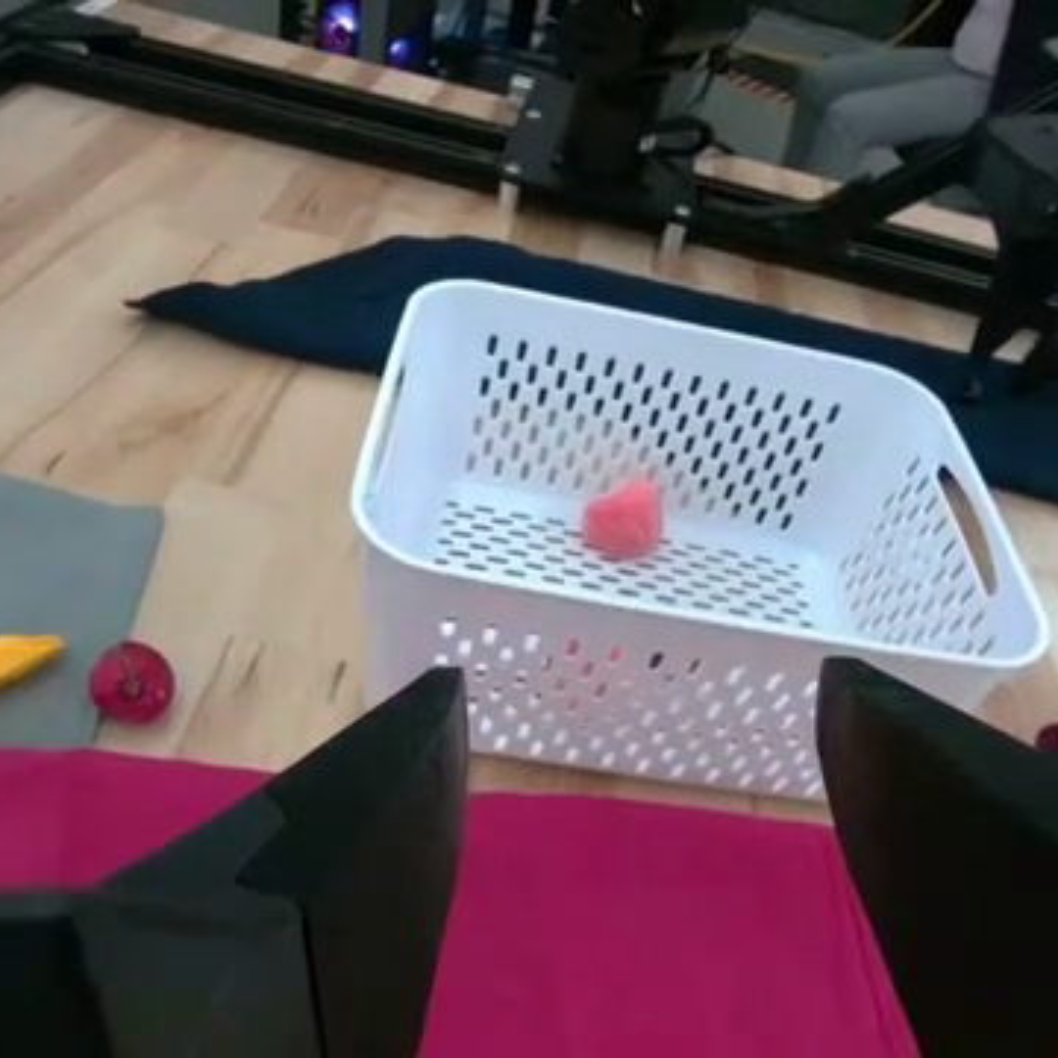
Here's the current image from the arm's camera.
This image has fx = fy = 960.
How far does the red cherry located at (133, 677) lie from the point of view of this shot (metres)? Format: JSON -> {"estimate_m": 0.275}
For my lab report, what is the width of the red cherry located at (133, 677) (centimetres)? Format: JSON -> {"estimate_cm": 2.4}
